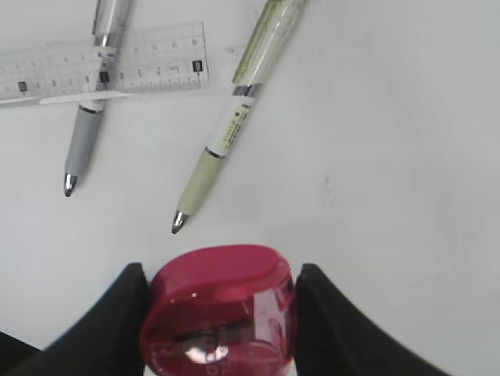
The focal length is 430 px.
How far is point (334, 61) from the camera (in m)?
0.204
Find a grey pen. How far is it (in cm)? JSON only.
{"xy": [118, 7], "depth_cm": 20.4}
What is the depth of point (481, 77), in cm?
19.5
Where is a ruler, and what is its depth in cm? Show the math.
Position in the image: (162, 59)
Opposite edges: (71, 43), (77, 100)
Size in the image = sqrt((77 - 71)^2 + (100 - 43)^2) = 57 px
Physical size ≈ 2.9 cm
Depth = focal length * physical size / size in the image = 430 * 2.9 / 57 = 21.9 cm
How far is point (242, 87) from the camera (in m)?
0.206
